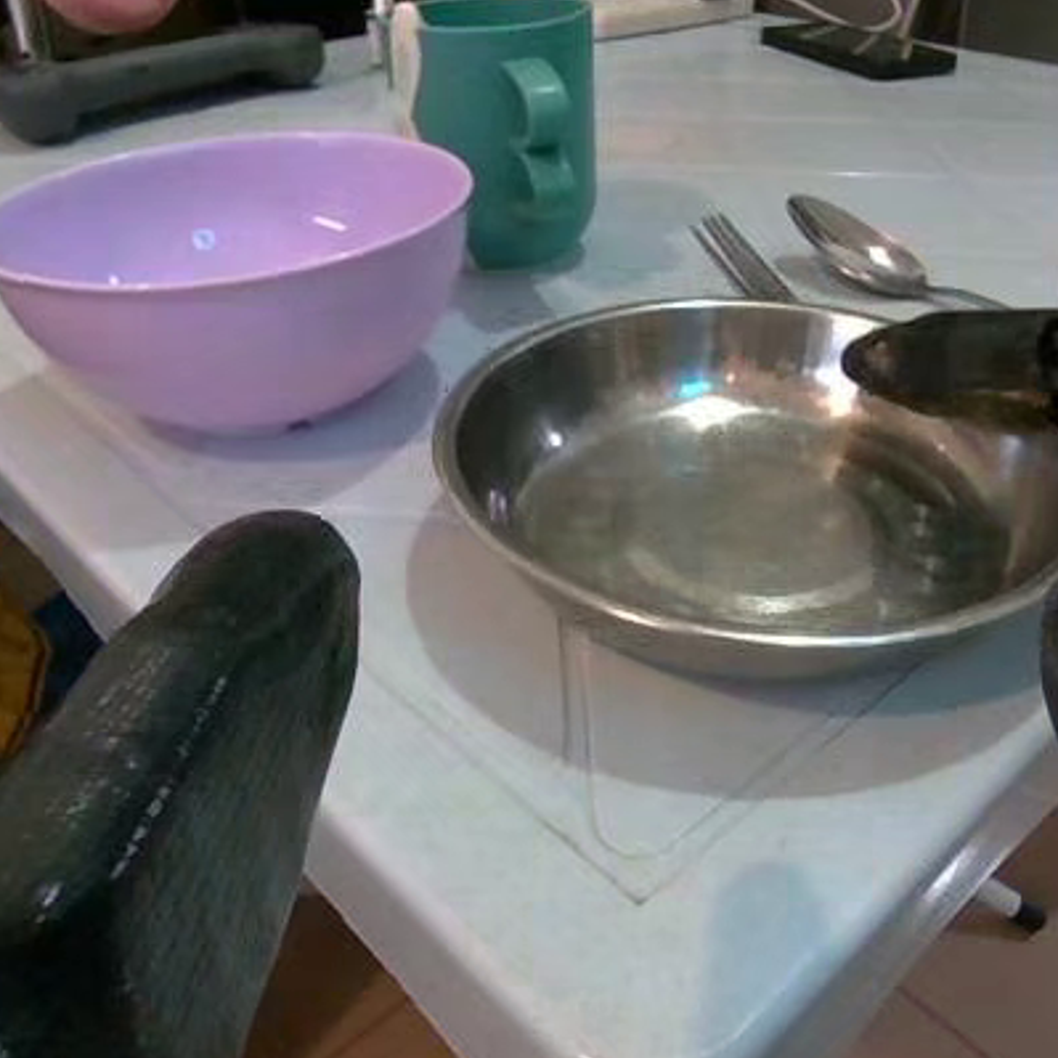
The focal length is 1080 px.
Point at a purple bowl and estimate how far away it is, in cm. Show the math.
Pixel: (232, 287)
Edges: (10, 310), (458, 261)
Size in the image = √((458 - 10)² + (310 - 261)²) = 451 px
Physical size ≈ 11.9 cm
Depth = focal length · physical size / size in the image = 1080 · 11.9 / 451 = 28.5 cm
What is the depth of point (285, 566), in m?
0.086
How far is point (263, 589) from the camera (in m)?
0.081
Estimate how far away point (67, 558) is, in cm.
30.4
